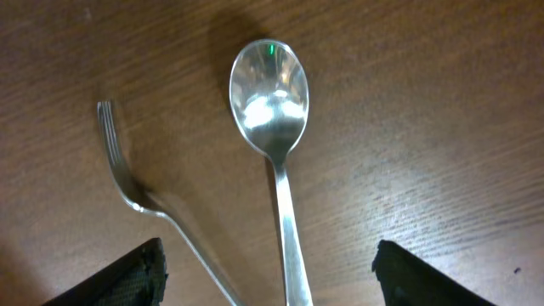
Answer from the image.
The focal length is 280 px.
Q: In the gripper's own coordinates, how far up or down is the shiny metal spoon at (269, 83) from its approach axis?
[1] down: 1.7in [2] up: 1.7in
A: 2
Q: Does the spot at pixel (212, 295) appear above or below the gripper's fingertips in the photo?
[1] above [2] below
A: 2
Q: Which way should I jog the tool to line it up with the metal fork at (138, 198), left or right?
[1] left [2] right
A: 1
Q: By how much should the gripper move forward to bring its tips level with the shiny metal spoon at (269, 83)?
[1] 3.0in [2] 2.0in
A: 1
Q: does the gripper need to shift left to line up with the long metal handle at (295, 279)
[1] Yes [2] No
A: 2
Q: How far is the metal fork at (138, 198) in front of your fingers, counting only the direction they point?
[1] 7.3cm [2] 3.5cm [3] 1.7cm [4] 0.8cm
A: 1
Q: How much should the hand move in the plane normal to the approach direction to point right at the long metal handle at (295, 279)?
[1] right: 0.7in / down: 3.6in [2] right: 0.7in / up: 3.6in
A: 1
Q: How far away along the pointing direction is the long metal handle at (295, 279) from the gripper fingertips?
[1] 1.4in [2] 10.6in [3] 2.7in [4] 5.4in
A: 3
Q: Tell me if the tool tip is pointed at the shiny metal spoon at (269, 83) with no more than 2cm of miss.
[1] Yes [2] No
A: 2
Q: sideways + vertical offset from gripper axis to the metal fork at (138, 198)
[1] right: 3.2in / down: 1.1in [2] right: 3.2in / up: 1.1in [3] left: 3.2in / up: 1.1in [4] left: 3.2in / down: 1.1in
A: 4
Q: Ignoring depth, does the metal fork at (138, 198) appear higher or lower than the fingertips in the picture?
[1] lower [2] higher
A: 2
